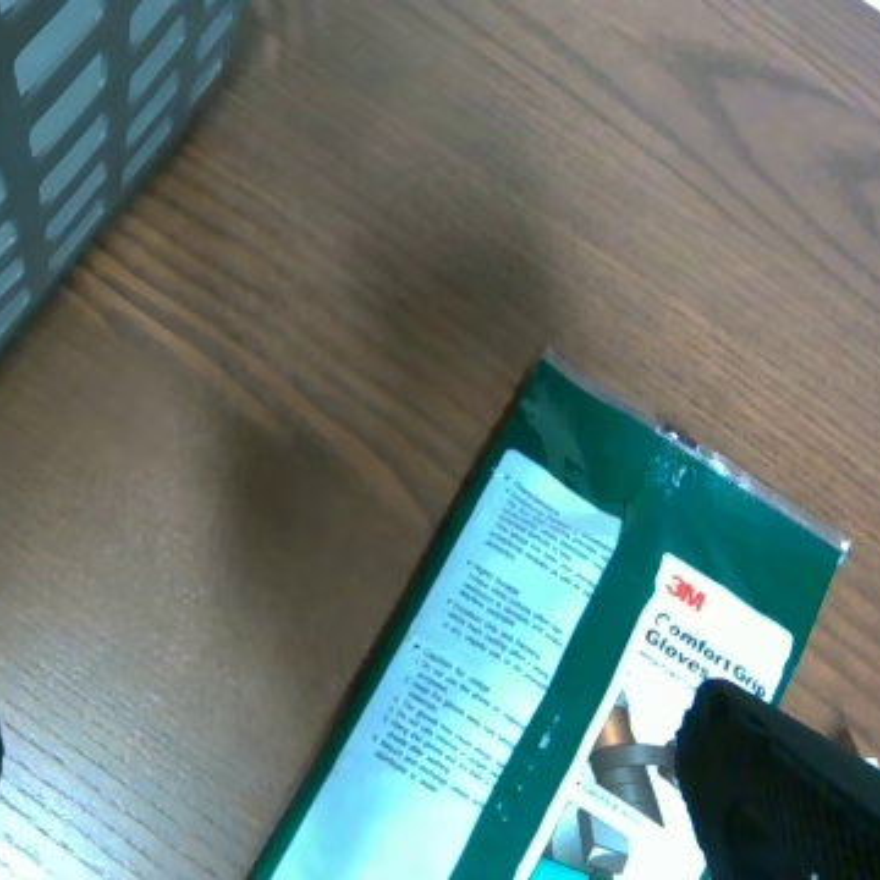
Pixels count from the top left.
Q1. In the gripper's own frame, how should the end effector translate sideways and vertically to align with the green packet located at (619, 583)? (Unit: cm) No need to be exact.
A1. 10 cm to the right / 10 cm down

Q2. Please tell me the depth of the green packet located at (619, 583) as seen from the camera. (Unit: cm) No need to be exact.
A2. 28 cm

